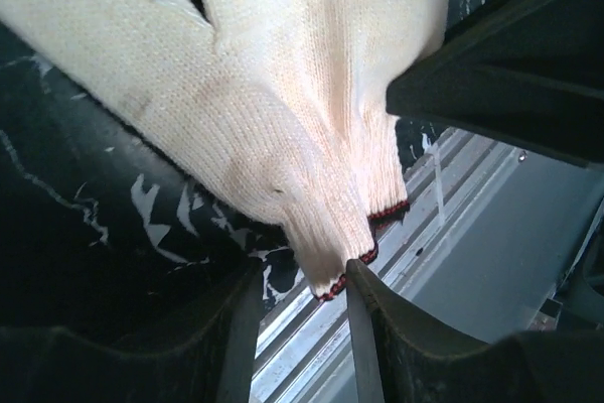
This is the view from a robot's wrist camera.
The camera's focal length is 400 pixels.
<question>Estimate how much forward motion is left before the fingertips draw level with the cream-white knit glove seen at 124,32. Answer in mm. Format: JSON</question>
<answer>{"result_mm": 6}</answer>
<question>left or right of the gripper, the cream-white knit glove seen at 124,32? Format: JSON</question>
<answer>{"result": "left"}</answer>
